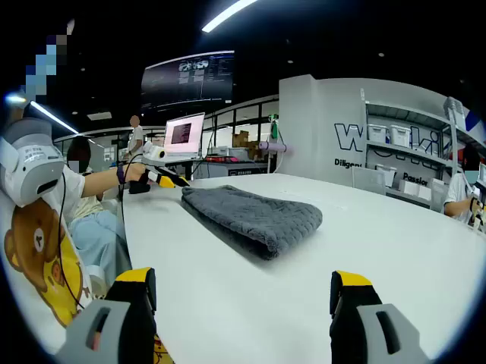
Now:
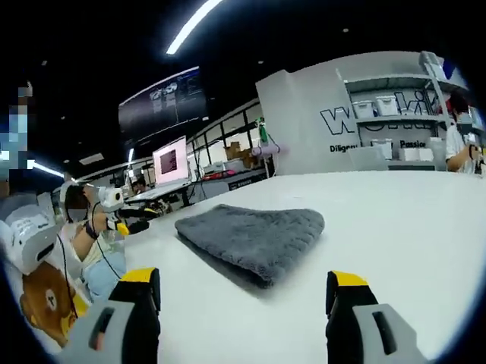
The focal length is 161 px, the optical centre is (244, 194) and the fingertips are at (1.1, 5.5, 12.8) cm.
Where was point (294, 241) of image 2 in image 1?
[299, 226]
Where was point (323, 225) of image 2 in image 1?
[321, 221]
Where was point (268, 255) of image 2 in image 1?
[276, 231]
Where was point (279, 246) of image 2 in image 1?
[285, 226]
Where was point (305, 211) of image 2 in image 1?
[309, 206]
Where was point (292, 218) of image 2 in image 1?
[297, 208]
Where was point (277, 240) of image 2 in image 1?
[283, 222]
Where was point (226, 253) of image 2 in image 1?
[236, 224]
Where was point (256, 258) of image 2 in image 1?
[266, 231]
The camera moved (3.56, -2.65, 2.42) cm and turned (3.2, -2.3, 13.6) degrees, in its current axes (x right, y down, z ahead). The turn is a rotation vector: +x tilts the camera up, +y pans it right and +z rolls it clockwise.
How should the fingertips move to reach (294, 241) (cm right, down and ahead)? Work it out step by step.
Match in image 1: (299, 226)
Lens distortion: too large to triangulate
Depth by eye ≈ 21.2 cm
Right of the camera ≈ 7.1 cm
Down from the camera ≈ 6.7 cm
From the fingertips = (right, down, depth) − fingertips = (7.1, 6.7, 21.2) − (1.1, 5.5, 12.8) = (6.0, 1.2, 8.4) cm
Is that point where the fingertips would close? no
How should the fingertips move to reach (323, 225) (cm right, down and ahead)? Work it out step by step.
Match in image 1: (321, 221)
Lens distortion: too large to triangulate
Depth by eye ≈ 25.7 cm
Right of the camera ≈ 14.2 cm
Down from the camera ≈ 5.5 cm
From the fingertips = (right, down, depth) − fingertips = (14.2, 5.5, 25.7) − (1.1, 5.5, 12.8) = (13.1, 0.0, 12.9) cm
Is that point where the fingertips would close? no
